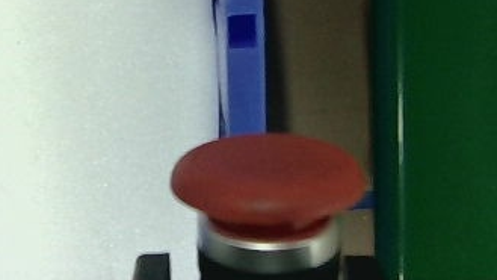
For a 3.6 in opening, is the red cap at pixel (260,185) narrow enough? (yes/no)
yes
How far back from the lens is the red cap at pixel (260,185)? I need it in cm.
Its depth is about 14.0 cm.
